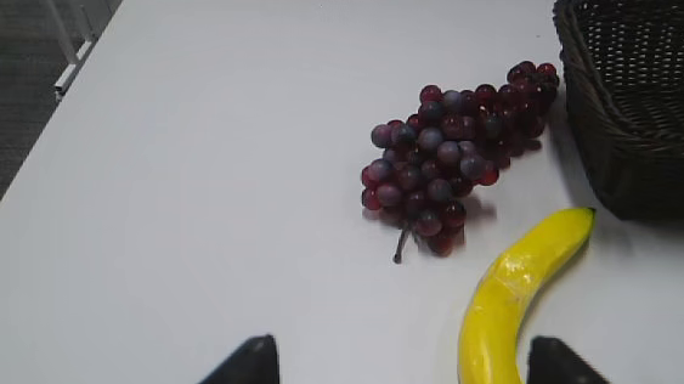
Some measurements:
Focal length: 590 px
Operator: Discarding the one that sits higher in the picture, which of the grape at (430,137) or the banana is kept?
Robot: The banana.
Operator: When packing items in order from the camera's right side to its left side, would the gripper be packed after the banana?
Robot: Yes.
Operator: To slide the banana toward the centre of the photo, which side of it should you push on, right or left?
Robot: Right.
